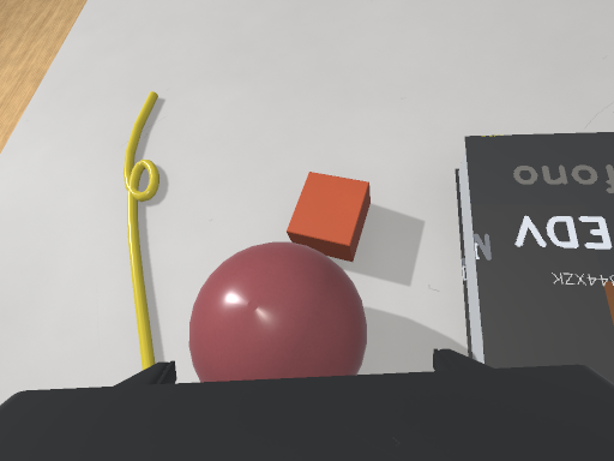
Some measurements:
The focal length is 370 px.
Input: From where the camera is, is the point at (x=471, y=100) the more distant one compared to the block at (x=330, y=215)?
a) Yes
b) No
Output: a
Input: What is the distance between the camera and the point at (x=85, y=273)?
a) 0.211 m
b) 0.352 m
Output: a
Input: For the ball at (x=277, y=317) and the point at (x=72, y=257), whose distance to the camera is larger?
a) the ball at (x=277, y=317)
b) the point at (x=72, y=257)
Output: b
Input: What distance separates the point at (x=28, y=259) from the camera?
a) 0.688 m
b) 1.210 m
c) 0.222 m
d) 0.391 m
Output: c
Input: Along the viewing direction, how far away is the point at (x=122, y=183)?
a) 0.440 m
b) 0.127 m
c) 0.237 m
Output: c
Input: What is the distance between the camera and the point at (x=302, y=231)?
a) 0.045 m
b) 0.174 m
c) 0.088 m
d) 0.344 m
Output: b
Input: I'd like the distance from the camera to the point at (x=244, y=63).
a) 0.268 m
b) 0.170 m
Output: a
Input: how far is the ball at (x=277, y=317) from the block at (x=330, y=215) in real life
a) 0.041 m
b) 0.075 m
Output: b
